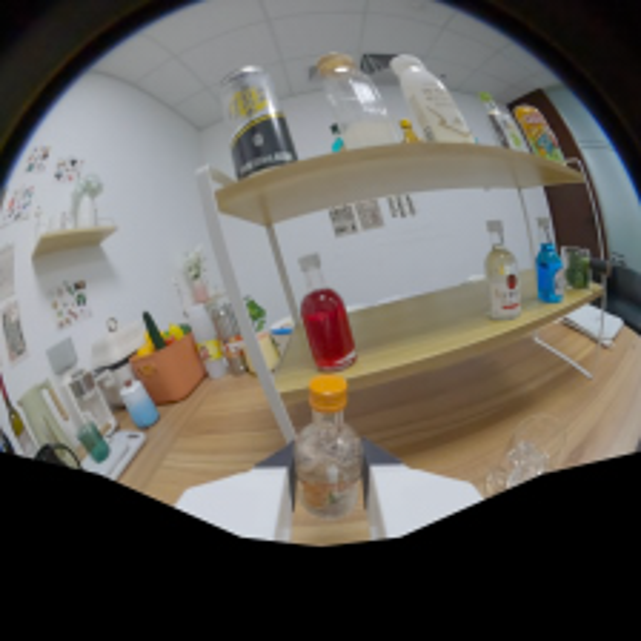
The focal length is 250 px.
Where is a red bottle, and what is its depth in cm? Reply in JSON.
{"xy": [324, 316], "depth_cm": 19.8}
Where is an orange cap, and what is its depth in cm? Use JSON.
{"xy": [327, 393], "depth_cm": 9.5}
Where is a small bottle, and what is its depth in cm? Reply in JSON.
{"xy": [327, 453], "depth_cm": 10.2}
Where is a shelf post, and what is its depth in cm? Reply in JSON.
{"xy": [204, 184], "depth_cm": 15.0}
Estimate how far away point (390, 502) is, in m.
0.063
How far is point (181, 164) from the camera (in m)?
1.336
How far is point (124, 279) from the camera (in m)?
0.808
